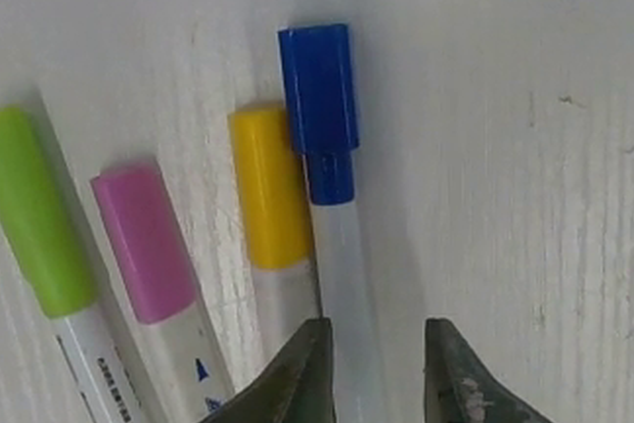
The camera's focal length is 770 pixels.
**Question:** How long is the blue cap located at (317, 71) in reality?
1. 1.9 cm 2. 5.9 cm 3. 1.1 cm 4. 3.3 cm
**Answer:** 4.

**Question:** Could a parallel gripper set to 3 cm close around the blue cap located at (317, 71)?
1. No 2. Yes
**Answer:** 2.

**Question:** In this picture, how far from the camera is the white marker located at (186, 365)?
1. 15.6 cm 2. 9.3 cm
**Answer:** 1.

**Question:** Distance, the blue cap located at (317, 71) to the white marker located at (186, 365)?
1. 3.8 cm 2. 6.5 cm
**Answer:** 2.

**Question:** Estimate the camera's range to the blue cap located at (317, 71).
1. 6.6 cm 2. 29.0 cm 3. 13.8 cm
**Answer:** 3.

